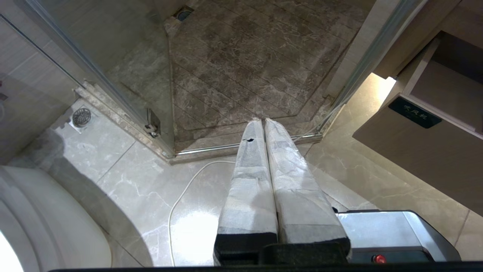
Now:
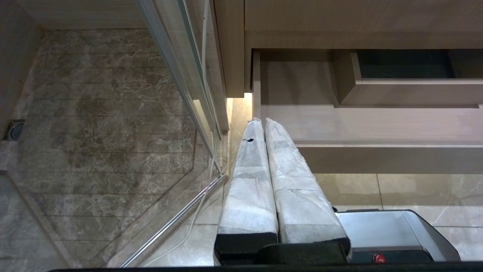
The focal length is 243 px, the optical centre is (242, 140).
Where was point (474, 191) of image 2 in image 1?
out of view
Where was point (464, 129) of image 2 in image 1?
out of view
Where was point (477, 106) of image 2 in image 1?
out of view
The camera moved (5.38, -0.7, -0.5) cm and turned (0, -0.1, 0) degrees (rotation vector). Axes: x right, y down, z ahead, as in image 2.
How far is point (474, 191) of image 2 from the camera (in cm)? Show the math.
Same point in image 1: out of view, so can't triangulate
Depth by eye ≈ 91.0 cm
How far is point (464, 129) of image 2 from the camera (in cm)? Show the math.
Same point in image 1: out of view, so can't triangulate
Depth by eye ≈ 72.4 cm
